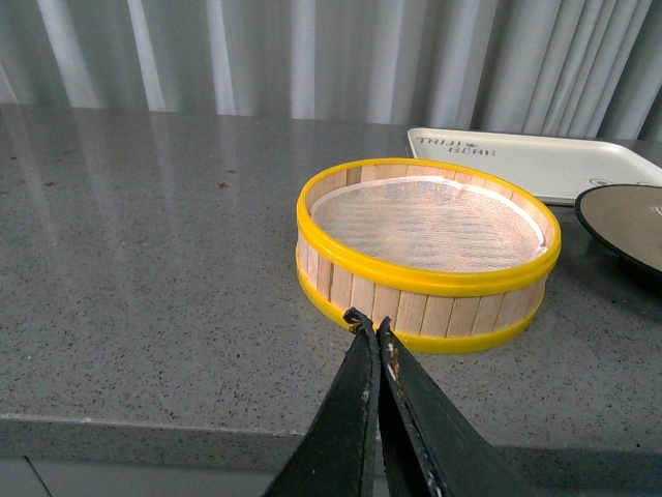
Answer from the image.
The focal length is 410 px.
The spot at pixel (441, 233) sits 38.9 cm from the camera.
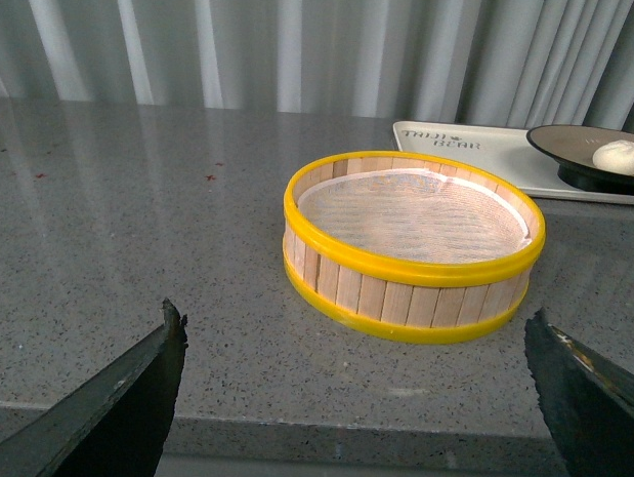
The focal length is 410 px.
The spot at pixel (414, 413) sits 24.6 cm from the camera.
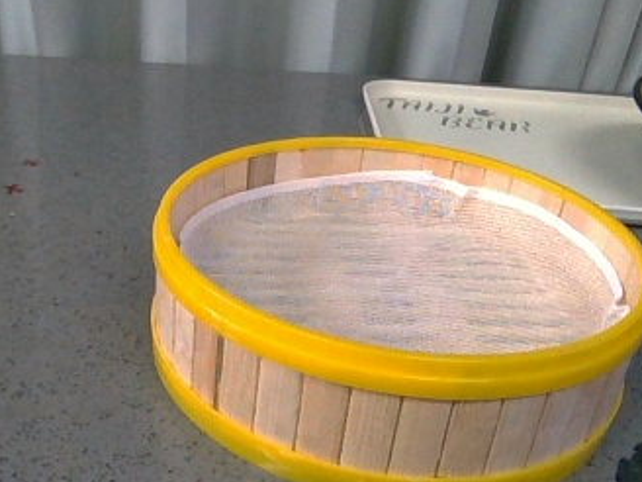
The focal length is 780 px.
The spot at pixel (368, 98) sits 74.4 cm from the camera.
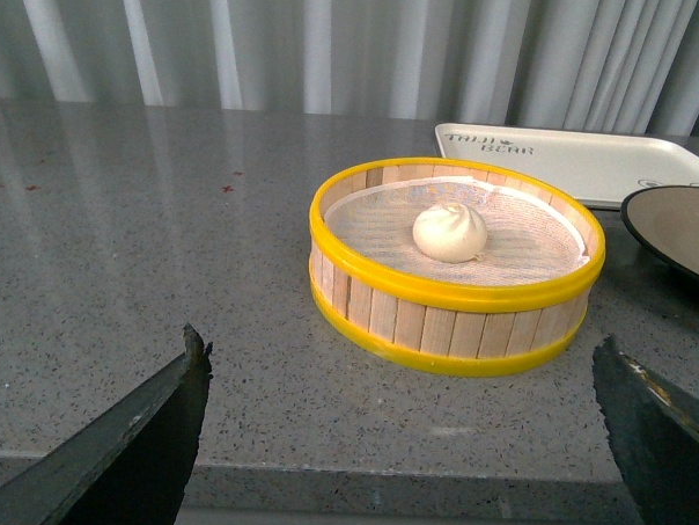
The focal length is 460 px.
The spot at pixel (296, 224) sits 45.6 cm from the camera.
